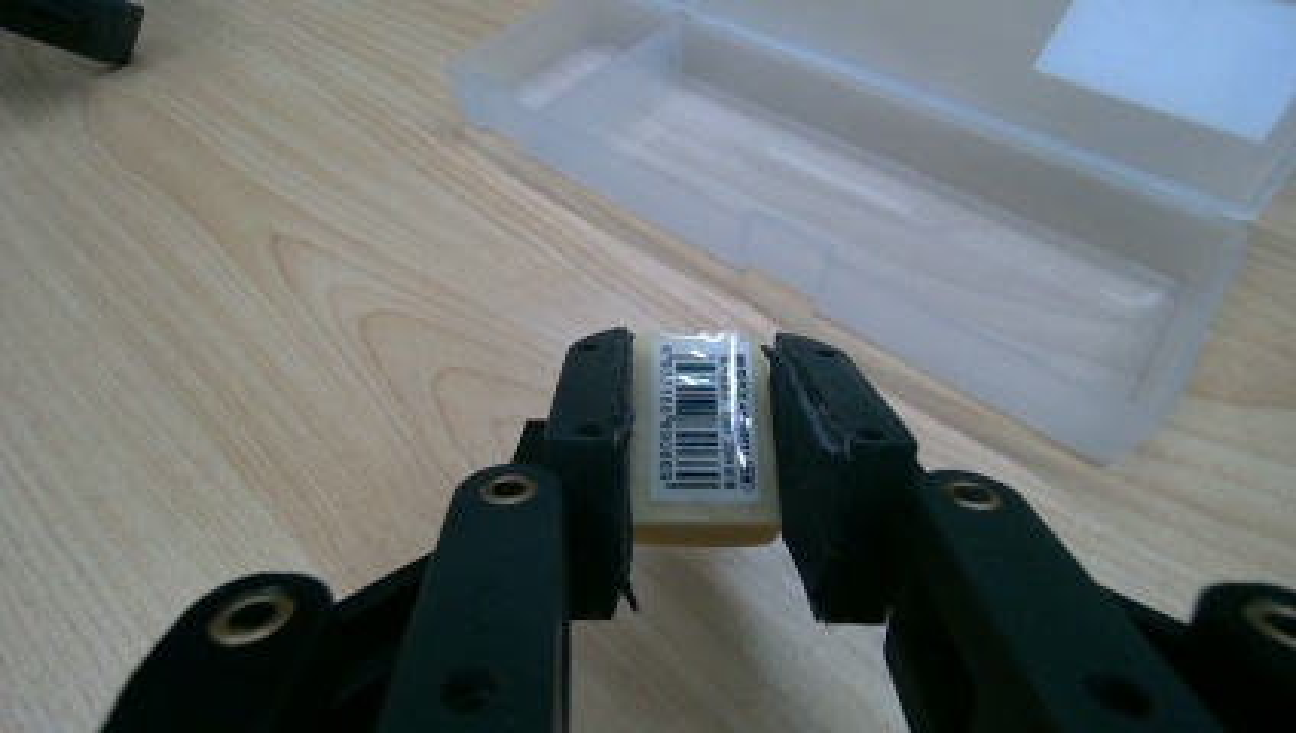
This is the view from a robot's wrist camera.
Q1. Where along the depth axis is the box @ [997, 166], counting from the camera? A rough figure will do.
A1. Somewhere near 186 mm.

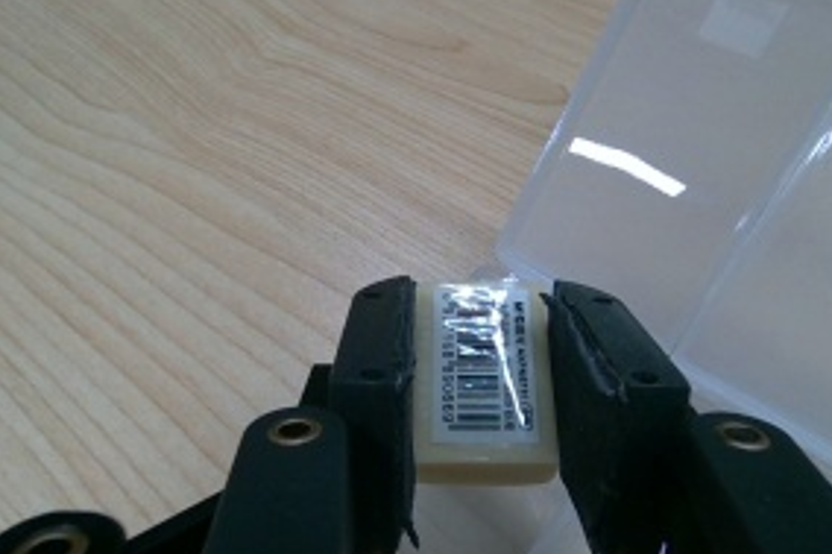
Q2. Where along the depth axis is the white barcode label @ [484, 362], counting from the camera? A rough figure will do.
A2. Somewhere near 99 mm.

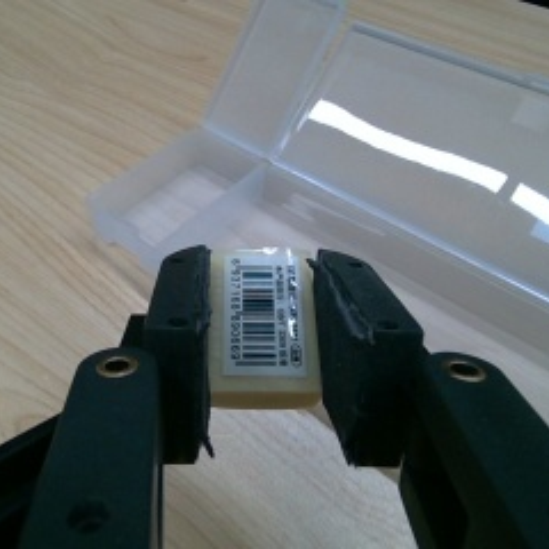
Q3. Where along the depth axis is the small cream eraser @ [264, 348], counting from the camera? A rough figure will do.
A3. Somewhere near 95 mm.

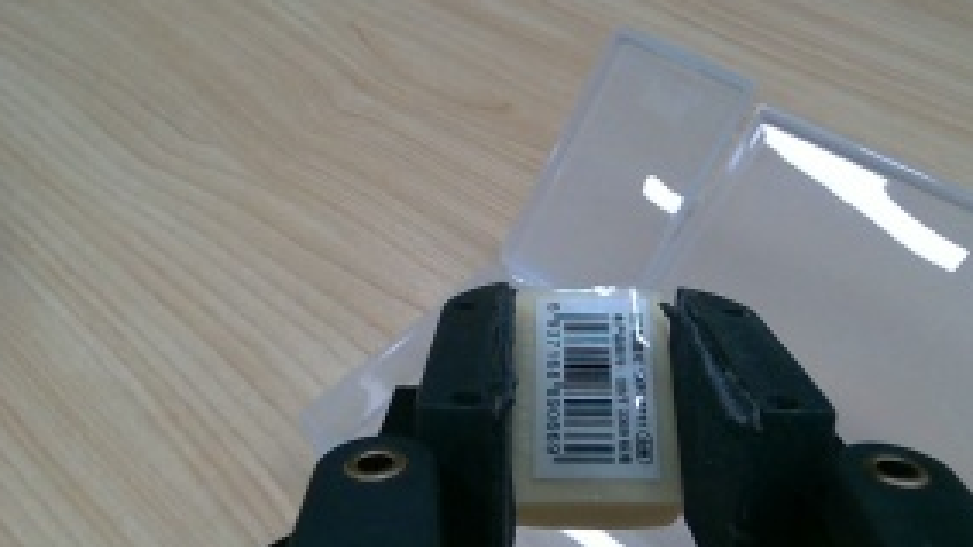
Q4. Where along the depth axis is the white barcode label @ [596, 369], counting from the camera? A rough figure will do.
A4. Somewhere near 101 mm.

